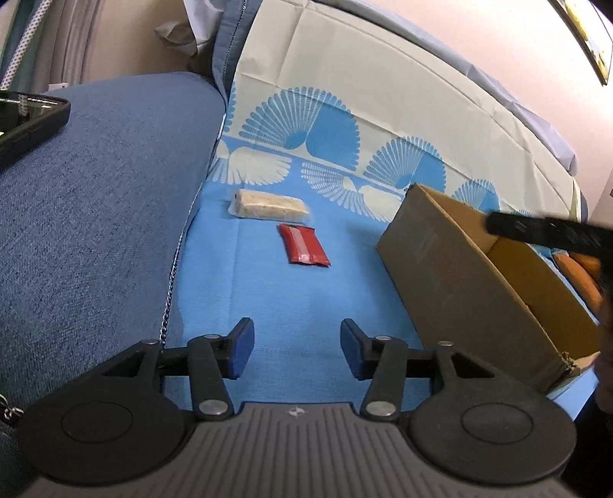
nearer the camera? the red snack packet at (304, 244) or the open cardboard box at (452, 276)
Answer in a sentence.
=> Between the red snack packet at (304, 244) and the open cardboard box at (452, 276), the one that comes first in depth is the open cardboard box.
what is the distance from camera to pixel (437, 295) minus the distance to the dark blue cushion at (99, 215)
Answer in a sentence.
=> Pixel (437, 295) is farther from the camera than the dark blue cushion at (99, 215) by 217 mm.
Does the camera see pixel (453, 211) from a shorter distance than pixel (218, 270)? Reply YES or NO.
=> NO
